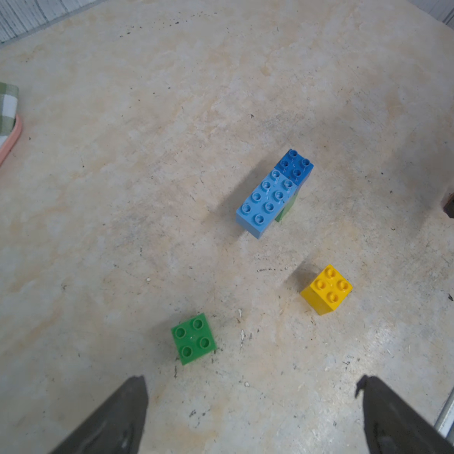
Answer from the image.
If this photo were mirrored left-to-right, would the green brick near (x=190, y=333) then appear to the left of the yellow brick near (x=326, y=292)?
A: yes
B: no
B
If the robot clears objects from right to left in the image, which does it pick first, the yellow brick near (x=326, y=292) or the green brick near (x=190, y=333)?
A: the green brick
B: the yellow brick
B
